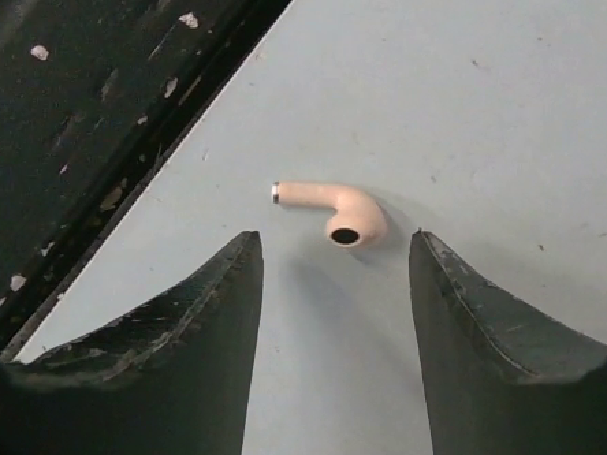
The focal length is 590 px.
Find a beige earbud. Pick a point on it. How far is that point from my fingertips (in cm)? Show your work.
Where the fingertips would meet: at (335, 245), depth ≈ 14.9 cm
Beige earbud: at (354, 230), depth ≈ 15.8 cm
Forward = object depth − fingertip depth = 15.8 − 14.9 = 0.9 cm
Right of the fingertips ≈ 0.5 cm
Down from the fingertips ≈ -0.3 cm
Total distance = √(forward² + right² + down²) = √(0.9² + 0.5² + (-0.3)²) = 1.1 cm
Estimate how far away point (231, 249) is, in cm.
12.8
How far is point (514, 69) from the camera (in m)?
0.163
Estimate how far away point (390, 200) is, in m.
0.166
